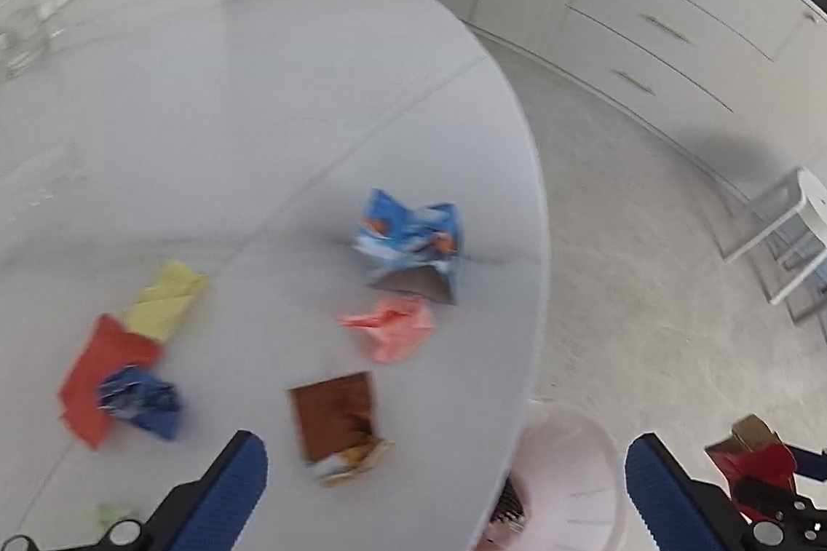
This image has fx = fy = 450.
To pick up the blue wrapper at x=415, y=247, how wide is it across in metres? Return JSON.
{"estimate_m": 0.067}

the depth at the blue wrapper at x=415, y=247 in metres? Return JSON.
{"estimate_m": 0.274}

